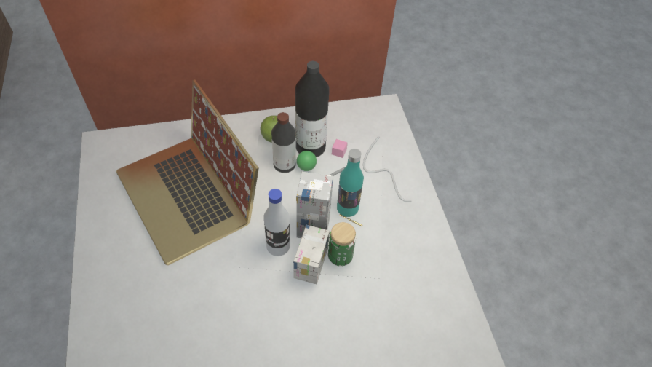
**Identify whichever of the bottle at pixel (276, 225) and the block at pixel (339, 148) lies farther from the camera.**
the block

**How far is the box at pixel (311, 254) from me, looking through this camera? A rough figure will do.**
4 ft

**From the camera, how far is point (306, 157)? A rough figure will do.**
5 ft

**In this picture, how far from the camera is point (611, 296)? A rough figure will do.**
7 ft

